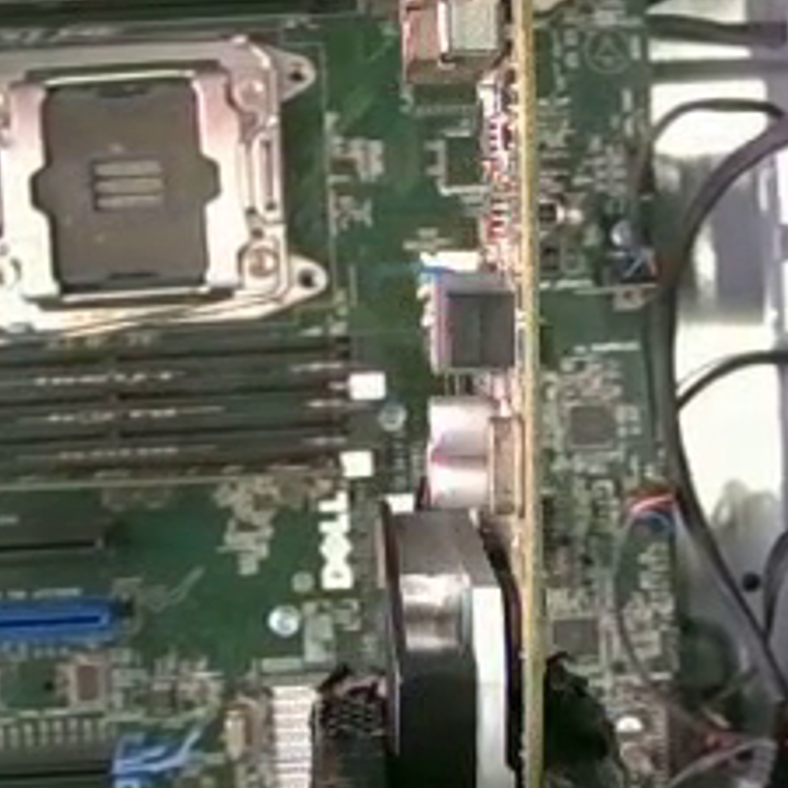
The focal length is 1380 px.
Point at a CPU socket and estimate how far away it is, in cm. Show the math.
Location: (124, 176)
Endpoints: (122, 47), (136, 323)
Size in pixels = sqrt((136 - 122)^2 + (323 - 47)^2) = 276 px
Actual size: about 7.5 cm
Depth = focal length * actual size / size in pixels = 1380 * 7.5 / 276 = 37.5 cm
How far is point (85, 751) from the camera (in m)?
0.38
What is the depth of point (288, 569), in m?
0.38
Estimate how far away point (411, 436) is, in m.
0.38
